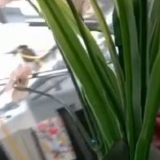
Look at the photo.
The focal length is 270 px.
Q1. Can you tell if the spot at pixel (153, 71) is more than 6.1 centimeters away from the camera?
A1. yes

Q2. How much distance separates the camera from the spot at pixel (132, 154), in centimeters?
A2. Depth: 8.4 centimeters.

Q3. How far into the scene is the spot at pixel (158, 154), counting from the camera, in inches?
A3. The spot at pixel (158, 154) sits about 3.2 inches away.

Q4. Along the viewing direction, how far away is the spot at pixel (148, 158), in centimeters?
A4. Depth: 8.0 centimeters.

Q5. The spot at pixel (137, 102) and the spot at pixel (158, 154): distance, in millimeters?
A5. Around 20 millimeters, point to point.

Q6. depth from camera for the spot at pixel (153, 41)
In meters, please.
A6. That's 0.091 meters.

